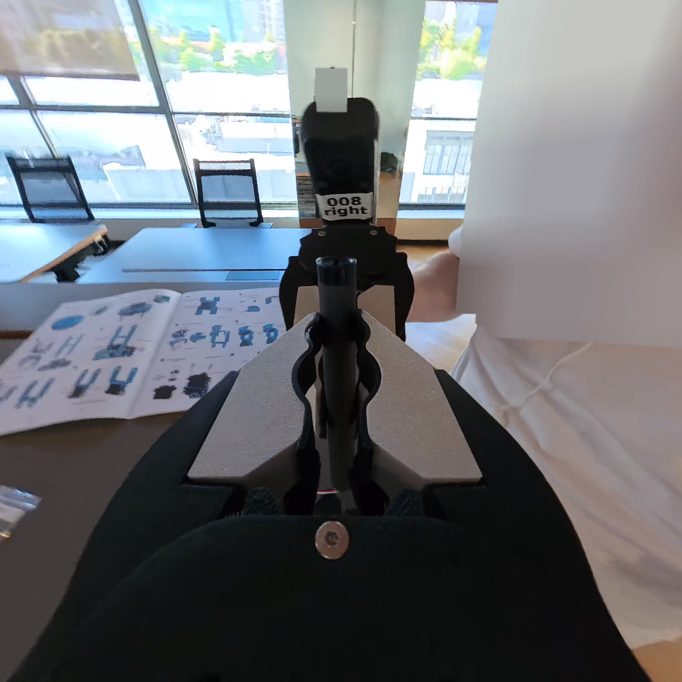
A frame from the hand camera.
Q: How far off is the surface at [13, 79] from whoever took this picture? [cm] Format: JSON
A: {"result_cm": 247.2}
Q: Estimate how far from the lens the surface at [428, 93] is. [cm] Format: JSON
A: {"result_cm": 273.8}
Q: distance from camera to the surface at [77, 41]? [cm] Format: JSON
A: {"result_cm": 234.1}
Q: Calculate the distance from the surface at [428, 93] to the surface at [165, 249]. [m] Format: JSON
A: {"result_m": 2.828}
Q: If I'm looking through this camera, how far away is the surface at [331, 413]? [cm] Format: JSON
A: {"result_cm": 14.9}
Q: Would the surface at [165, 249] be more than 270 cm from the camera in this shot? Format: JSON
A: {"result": false}
